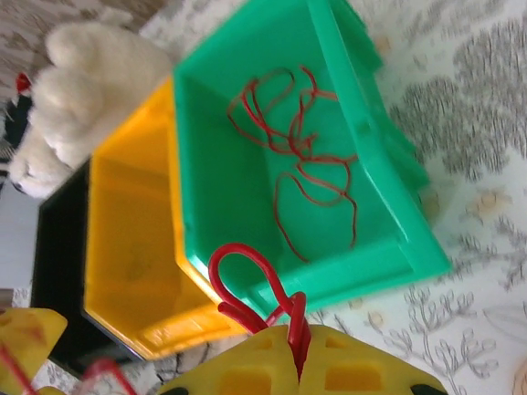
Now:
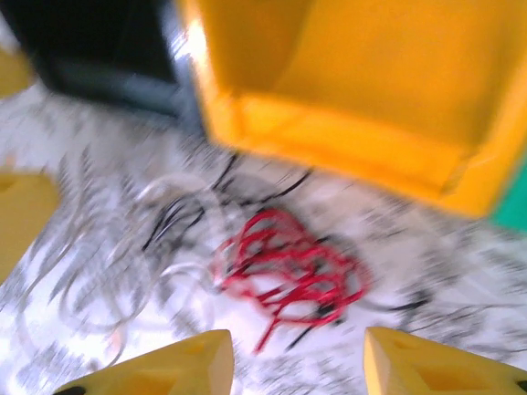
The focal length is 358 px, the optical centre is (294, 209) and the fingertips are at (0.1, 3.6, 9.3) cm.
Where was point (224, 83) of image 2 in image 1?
[129, 333]
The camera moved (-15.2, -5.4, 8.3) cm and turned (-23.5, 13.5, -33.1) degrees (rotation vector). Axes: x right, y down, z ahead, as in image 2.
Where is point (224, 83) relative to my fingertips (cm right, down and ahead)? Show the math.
In image 1: (129, 333)
Lens distortion: small
Without the rotation = (129, 333) rotated by (23.5, -13.5, 33.1) degrees = (10, 42)
Shift in x = 10 − 224 = -214 px
Pixels from centre = 10 − 294 = -284 px
Depth = (focal length × move right − pixels from centre × move ahead) / shift = (358 × (-15.2) − (-284) × 8.3) / (-214) = (-5441.6 − (-2357.2)) / (-214) = -3084.4 / (-214) = 14.4 cm
Right of the camera = (x − centre x) × depth / focal length = (224 − 294) × 14.4 / 358 = -2.8 cm
Down from the camera = (y − centre y) × depth / focal length = (83 − 209) × 14.4 / 358 = -5.1 cm
Offset = (right, down, depth) − fingertips = (-2.8, -5.1, 14.4) − (0.1, 3.6, 9.3) = (-2.9, -8.7, 5.1) cm
Would closing now pinch that exact spot? no
